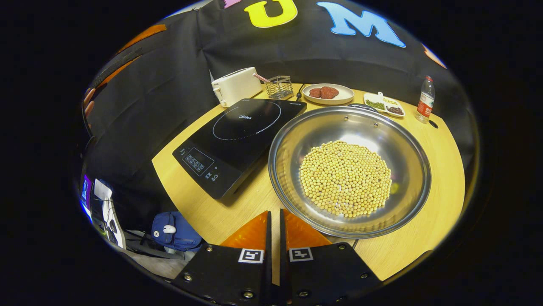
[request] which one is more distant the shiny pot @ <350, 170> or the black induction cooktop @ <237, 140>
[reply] black induction cooktop
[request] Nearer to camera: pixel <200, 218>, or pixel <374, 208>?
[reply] pixel <374, 208>
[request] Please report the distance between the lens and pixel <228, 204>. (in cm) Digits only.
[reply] 23.7
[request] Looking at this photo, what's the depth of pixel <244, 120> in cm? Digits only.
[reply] 34.9
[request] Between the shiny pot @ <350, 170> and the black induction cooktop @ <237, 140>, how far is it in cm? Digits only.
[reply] 23.8
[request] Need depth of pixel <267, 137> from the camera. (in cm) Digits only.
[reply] 28.0
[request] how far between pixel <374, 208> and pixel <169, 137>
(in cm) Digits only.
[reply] 121.2
